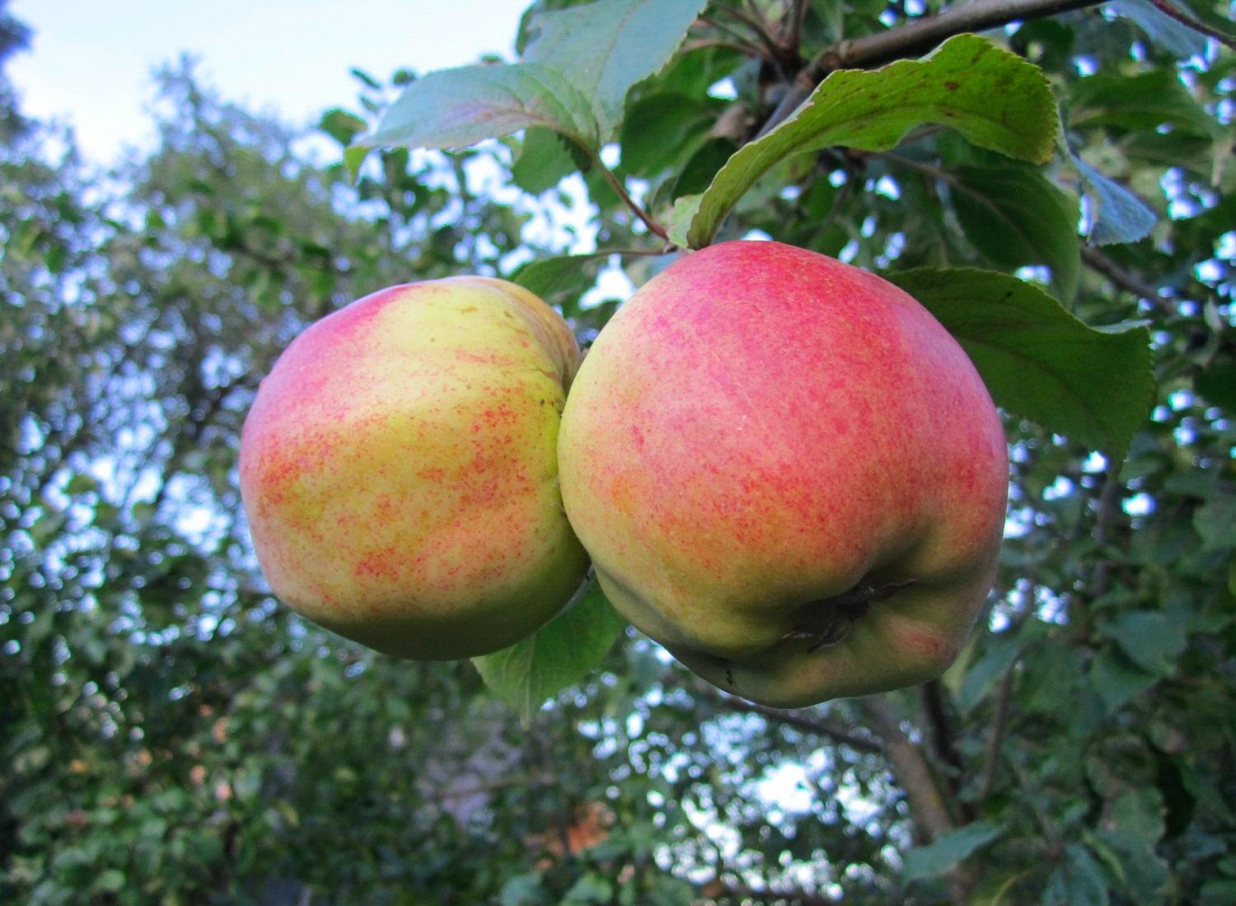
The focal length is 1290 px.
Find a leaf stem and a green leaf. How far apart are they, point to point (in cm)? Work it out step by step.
Leaf stem: pixel (627, 197), depth ≈ 25.6 cm
Green leaf: pixel (896, 109), depth ≈ 22.0 cm
Offset in the image plane ≈ 4.7 cm
Depth offset = 25.6 − 22.0 = 3.6 cm
Straight-line distance = √(offset in the image plane² + depth offset²) = √(4.7² + 3.6²) = 5.9 cm
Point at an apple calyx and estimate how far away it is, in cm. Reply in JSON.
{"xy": [842, 614], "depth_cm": 21.8}
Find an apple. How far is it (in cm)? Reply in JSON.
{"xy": [785, 475], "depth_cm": 19.5}
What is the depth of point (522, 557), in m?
0.23
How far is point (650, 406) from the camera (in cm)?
20.5
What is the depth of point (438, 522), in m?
0.22
